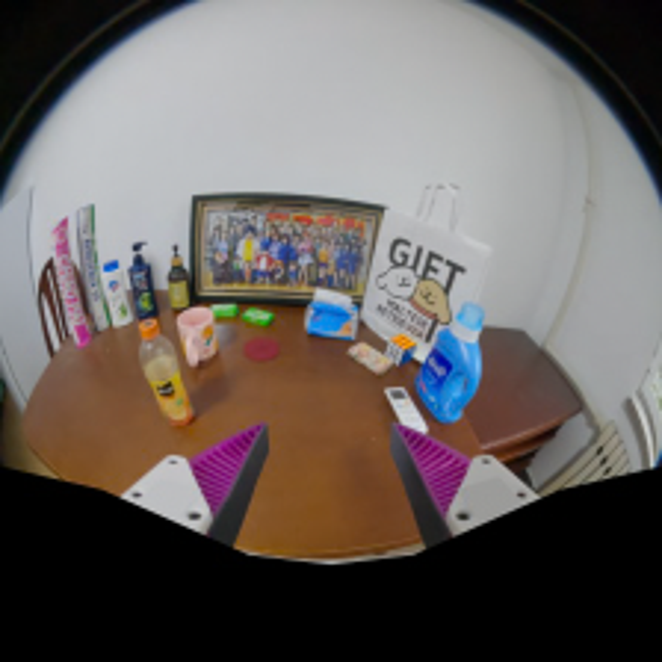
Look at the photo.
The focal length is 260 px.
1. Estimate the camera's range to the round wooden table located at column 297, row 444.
42.1 centimeters
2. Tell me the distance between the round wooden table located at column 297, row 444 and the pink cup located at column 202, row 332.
32.0 centimeters
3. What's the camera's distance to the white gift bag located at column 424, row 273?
59.9 centimeters
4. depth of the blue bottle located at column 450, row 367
47.1 centimeters
